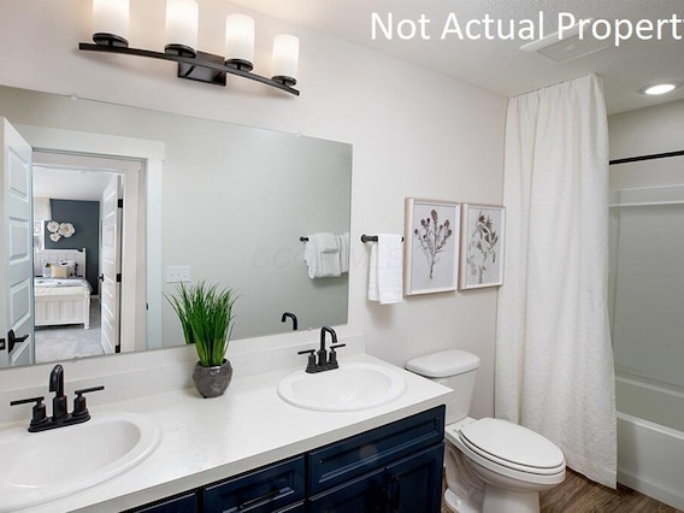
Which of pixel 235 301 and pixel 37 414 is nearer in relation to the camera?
pixel 37 414

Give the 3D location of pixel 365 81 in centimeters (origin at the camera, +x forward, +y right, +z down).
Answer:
(191, 11, -87)

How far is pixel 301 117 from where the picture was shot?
172 centimetres

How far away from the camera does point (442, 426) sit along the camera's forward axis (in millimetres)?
1556

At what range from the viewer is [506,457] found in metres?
1.71

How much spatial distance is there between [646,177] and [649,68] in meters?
0.98

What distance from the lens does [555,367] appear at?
2320 mm

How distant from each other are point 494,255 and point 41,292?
2382mm

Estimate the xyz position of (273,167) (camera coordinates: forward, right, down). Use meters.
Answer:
(1.66, -0.30, -0.39)

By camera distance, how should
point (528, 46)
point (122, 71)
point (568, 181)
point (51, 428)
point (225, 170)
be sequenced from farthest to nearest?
point (568, 181)
point (528, 46)
point (225, 170)
point (122, 71)
point (51, 428)

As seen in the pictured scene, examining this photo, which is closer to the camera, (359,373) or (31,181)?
(31,181)

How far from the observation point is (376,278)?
1.91 meters

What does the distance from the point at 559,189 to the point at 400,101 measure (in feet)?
3.59

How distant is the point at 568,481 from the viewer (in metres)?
2.28

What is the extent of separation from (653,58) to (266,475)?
260 centimetres

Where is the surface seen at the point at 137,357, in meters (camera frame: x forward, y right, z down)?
(1.38, -0.75, 0.37)

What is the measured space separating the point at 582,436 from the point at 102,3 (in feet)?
9.84

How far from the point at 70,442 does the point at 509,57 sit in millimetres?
2454

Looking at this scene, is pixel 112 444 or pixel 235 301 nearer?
pixel 112 444

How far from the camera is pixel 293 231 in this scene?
5.73ft

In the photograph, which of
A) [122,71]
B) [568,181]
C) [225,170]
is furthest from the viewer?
[568,181]

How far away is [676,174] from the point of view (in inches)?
106

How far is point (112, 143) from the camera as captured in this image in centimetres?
132
